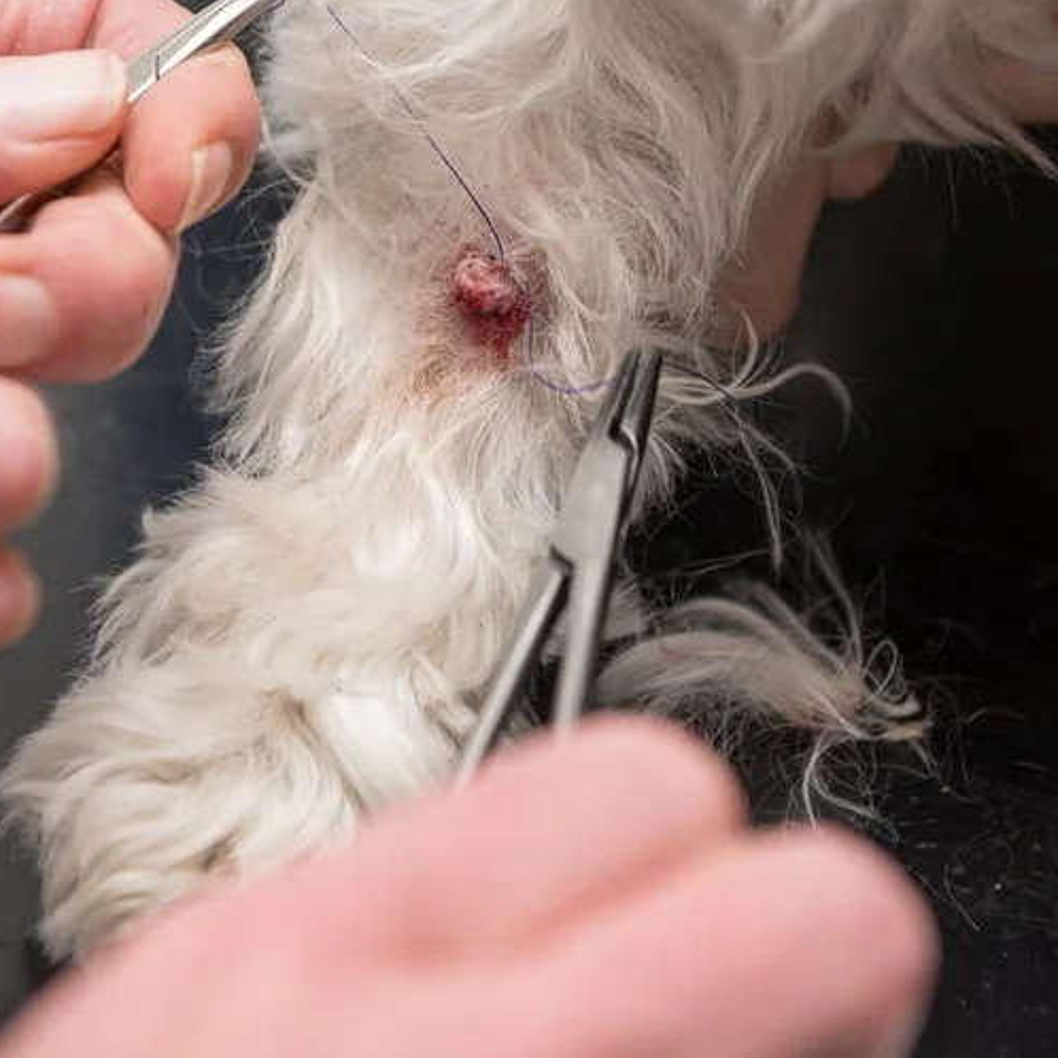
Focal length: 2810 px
camera depth of the surgical forceps seen at <578, 564> (centimetres) = 29.1
distance from camera to the suture thread seen at <476, 211> (centimetres) = 32.6
depth to the point at <918, 589> (centimetres) = 34.5
3D distance between the suture thread seen at <476, 211> and the surgical forceps seen at <578, 564> (centimetres) = 5.3
estimated depth of the point at <812, 126> (centimetres) = 32.5
dist the point at <1001, 464> to the point at <812, 126> (centimetres) = 6.1
the point at <1001, 464> range from camera (centimetres) = 35.9
